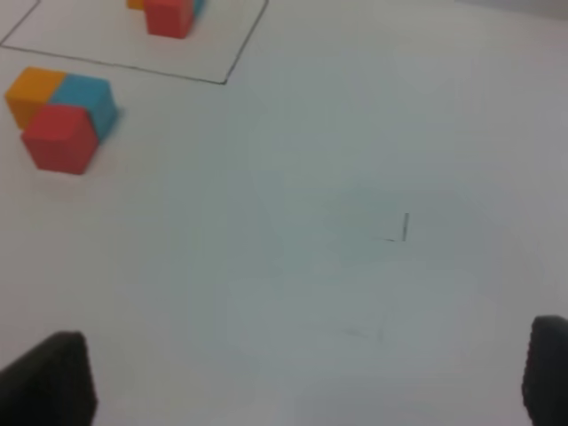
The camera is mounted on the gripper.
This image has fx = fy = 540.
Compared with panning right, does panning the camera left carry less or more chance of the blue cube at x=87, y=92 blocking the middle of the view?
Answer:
more
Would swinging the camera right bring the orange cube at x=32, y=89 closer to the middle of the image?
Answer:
no
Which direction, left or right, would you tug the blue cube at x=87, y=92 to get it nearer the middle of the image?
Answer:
right
